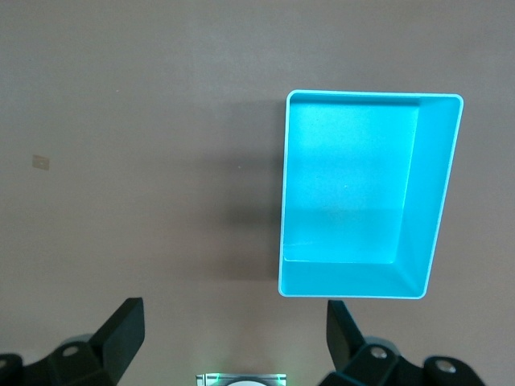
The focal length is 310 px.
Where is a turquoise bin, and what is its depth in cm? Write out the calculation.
Location: (368, 154)
Opposite edges: (282, 191), (444, 198)
Size in pixels = sqrt((444 - 282)^2 + (198 - 191)^2) = 162 px
Real size: about 25.7 cm
Distance = focal length * real size / size in pixels = 310 * 25.7 / 162 = 49.2 cm
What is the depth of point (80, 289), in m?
0.622
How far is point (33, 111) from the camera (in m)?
0.524
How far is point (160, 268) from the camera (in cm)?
60.7
